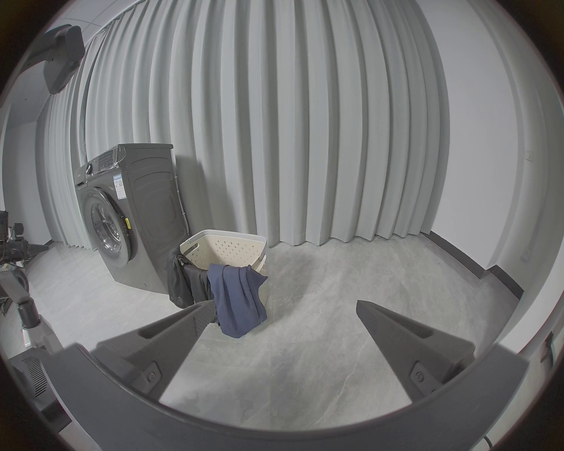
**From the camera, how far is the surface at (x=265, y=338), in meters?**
0.56 meters.

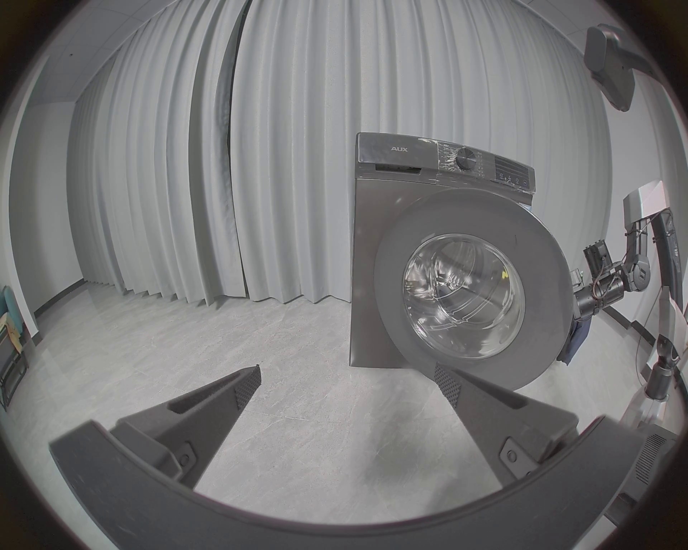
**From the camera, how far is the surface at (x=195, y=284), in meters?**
0.98 meters.

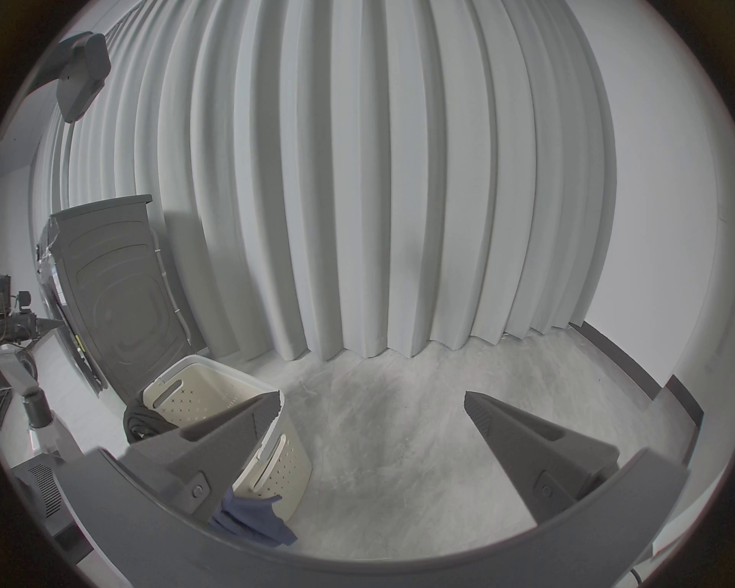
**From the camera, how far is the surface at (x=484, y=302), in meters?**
0.88 meters.

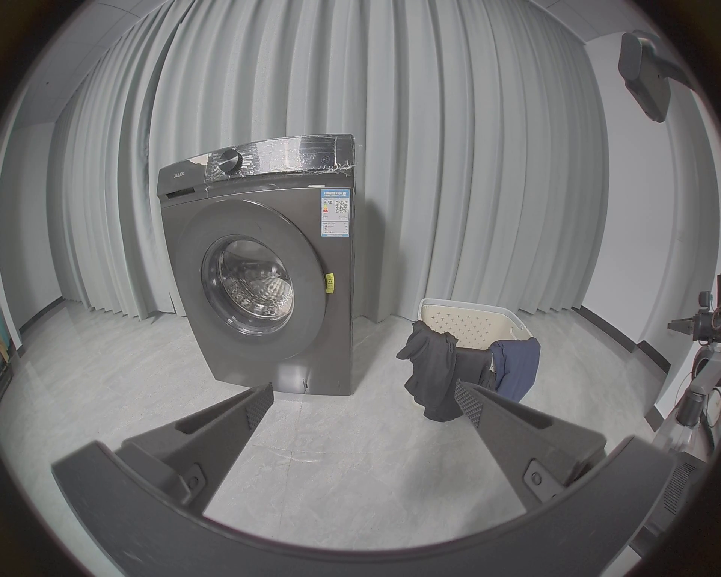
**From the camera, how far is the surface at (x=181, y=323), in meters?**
1.04 meters.

